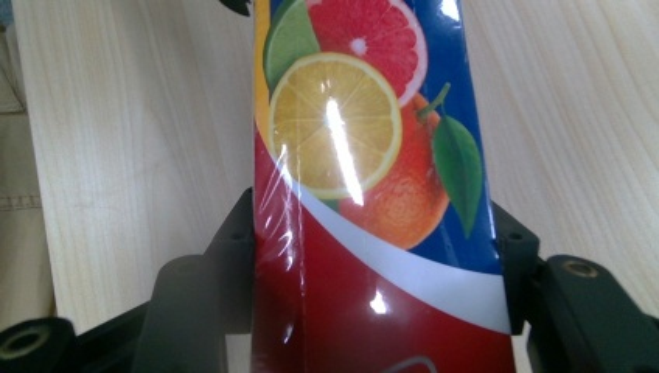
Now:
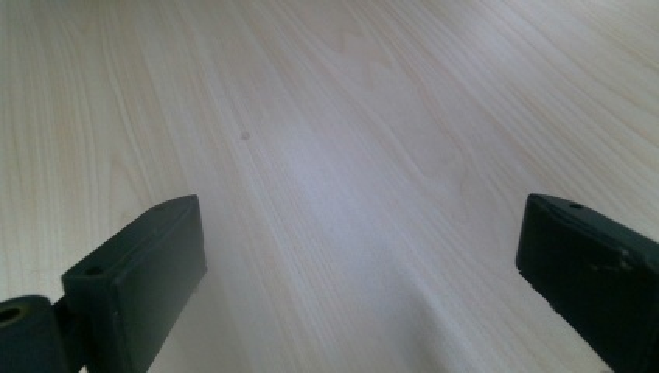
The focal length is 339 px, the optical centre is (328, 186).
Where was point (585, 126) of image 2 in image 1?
[614, 159]
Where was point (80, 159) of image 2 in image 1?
[111, 95]
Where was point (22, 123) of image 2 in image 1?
[48, 39]
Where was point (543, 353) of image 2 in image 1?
hidden
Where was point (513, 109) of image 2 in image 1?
[552, 126]
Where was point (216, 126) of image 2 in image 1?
[250, 84]
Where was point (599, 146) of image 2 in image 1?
[619, 184]
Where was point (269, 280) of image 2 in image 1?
hidden
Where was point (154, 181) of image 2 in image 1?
[186, 134]
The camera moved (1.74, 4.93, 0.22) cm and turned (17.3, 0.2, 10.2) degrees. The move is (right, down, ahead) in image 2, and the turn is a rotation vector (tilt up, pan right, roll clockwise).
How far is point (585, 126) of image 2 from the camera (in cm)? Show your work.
Same point in image 1: (614, 159)
Lens distortion: small
With the camera's turn undone = (614, 159) rotated by (-17.3, -0.2, -10.2) degrees = (612, 211)
Parallax in y = 211 - 126 = 85 px
Pixels from centre = 211 - 186 = 25 px
Depth = (focal length × move down - pixels from centre × move ahead) / parallax = (339 × 4.93 - 25 × 0.22) / 85 = (1671.27 - 5.5) / 85 = 1665.77 / 85 = 19.6 cm
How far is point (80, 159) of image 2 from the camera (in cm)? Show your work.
Same point in image 1: (111, 95)
Lens distortion: small
With the camera's turn undone = (111, 95) rotated by (-17.3, -0.2, -10.2) degrees = (110, 238)
Parallax in y = 238 - 159 = 79 px
Pixels from centre = 238 - 186 = 52 px
Depth = (focal length × move down - pixels from centre × move ahead) / parallax = (339 × 4.93 - 52 × 0.22) / 79 = (1671.27 - 11.44) / 79 = 1659.83 / 79 = 21.0 cm
